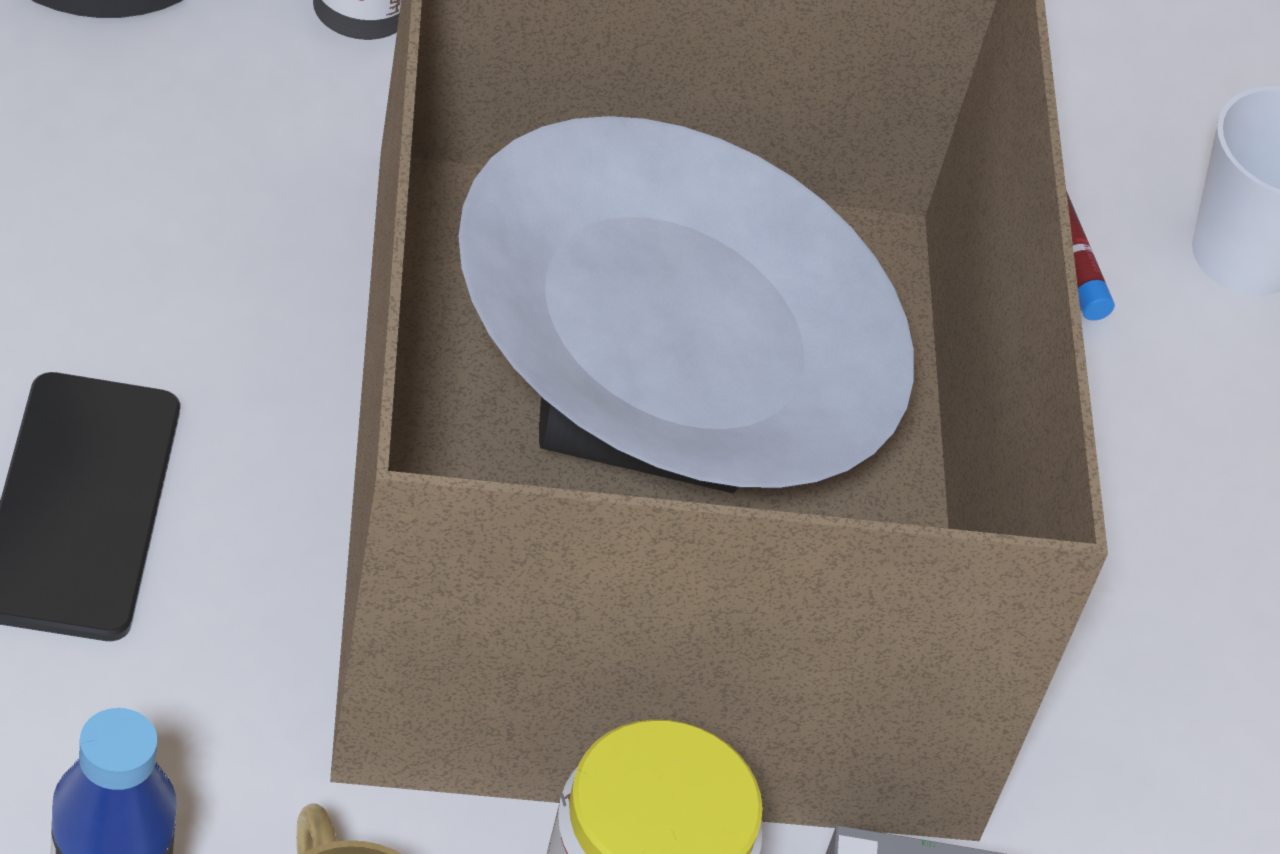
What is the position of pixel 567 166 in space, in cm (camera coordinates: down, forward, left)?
(-12.6, 152.7, 3.5)

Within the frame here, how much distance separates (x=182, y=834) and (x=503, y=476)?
257 mm

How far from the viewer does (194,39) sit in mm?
1709

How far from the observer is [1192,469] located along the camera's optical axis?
162.4cm

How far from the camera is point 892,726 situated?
54.52 inches

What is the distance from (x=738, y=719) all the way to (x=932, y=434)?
0.915ft

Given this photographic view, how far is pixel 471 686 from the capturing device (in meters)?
1.363

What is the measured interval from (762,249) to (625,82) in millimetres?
138

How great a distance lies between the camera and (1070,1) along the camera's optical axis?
1844 millimetres

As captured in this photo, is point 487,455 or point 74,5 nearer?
point 487,455

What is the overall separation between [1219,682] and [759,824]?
1.150 ft

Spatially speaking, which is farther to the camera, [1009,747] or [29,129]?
[29,129]

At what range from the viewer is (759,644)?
133.8cm

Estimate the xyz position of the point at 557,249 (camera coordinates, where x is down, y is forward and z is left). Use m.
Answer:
(-0.085, 1.503, 0.039)

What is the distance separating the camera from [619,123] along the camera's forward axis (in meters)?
1.550

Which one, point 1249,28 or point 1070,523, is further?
point 1249,28

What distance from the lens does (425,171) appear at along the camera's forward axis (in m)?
1.669
